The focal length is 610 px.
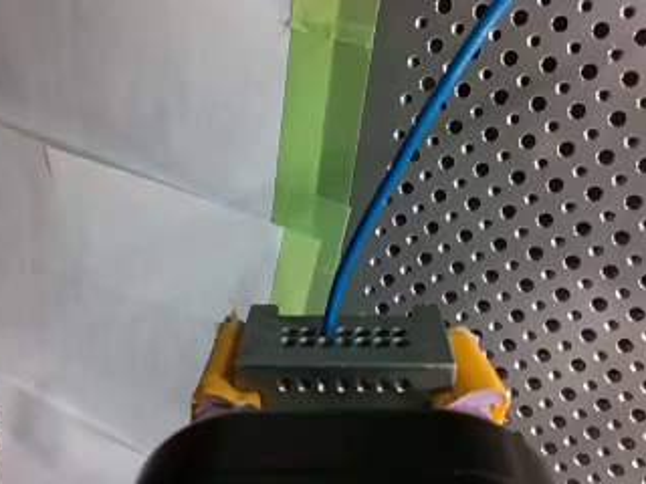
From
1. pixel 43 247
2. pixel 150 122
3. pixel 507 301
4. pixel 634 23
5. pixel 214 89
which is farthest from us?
pixel 43 247

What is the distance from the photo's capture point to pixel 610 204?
1.065 feet

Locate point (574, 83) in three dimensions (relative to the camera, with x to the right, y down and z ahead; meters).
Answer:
(0.130, -0.082, 0.315)

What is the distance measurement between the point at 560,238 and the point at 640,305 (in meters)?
0.056

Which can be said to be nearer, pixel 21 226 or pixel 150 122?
pixel 150 122

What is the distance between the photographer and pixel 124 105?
0.422 meters

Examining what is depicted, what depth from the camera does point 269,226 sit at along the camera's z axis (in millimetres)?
402

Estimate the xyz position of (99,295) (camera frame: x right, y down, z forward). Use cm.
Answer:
(-17.7, 4.3, 48.7)

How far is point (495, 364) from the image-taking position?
371 millimetres

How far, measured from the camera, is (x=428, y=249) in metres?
0.367

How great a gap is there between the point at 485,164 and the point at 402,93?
62mm

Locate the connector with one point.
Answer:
(346, 341)

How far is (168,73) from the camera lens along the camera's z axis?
40.0 centimetres

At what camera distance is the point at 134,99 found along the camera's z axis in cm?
41.7

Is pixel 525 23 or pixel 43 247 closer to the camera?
pixel 525 23

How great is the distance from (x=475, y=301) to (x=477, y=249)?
0.033 metres

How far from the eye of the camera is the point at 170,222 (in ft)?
1.425

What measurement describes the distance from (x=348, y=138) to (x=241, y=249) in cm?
11.0
